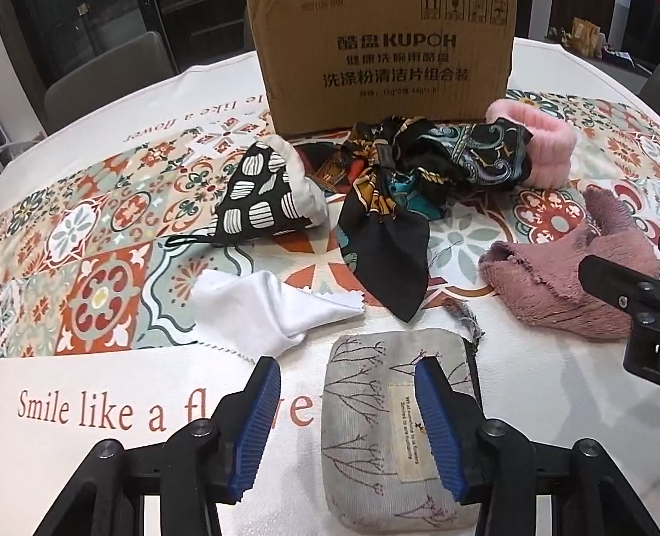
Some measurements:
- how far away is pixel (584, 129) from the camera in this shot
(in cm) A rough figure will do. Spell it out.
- Twenty-nine centimetres.
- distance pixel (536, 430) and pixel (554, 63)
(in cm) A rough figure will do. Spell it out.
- Sixty-three centimetres.
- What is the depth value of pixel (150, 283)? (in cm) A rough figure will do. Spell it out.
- Twenty-three centimetres.
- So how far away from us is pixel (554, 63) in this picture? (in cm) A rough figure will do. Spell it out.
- Forty-three centimetres.
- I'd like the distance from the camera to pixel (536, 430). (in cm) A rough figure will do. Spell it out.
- Thirteen centimetres.
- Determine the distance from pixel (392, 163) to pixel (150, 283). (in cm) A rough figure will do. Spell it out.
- Twenty centimetres.
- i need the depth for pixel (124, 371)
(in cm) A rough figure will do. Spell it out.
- Eighteen centimetres.
